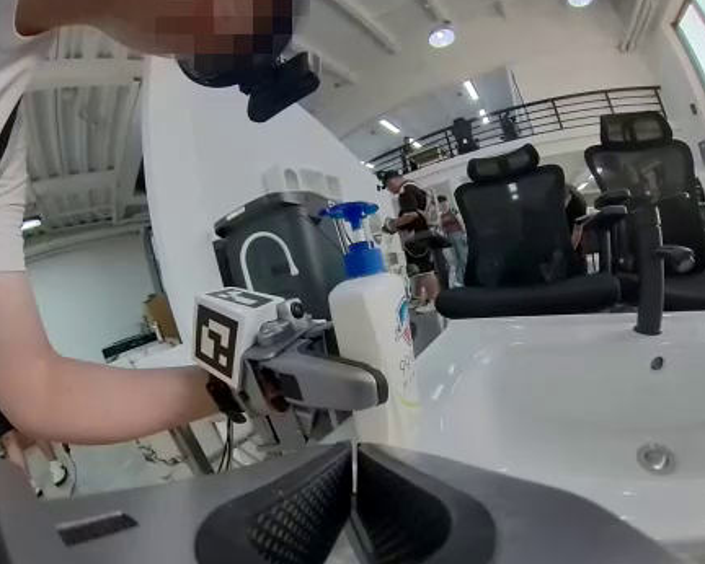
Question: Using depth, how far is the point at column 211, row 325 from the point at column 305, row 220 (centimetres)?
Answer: 96.4 cm

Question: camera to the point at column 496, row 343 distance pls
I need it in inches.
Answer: 14.2 in

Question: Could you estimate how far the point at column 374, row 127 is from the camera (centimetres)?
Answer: 631.8 cm

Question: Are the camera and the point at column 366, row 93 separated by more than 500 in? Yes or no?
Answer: no

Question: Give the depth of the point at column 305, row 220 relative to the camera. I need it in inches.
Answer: 43.9 in

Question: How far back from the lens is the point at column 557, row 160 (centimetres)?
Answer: 423.7 cm

